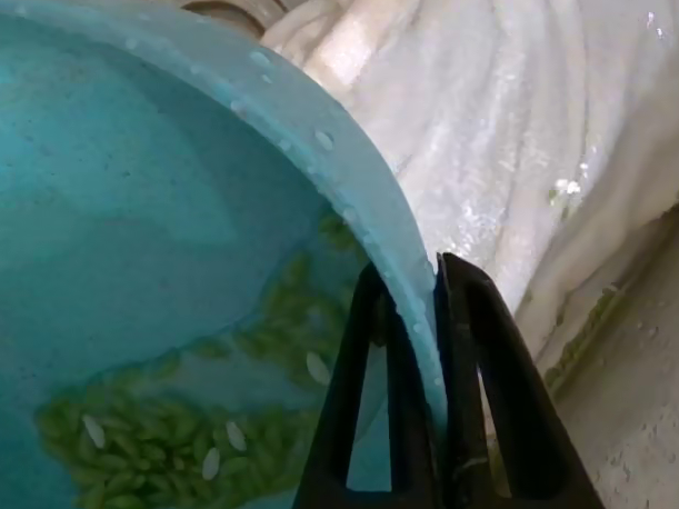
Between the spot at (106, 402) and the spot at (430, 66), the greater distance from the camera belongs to the spot at (430, 66).
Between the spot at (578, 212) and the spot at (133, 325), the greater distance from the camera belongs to the spot at (578, 212).
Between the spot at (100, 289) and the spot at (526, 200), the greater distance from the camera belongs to the spot at (526, 200).
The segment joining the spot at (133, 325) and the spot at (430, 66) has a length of 10.4 inches.
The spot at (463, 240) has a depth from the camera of 15.8 inches.
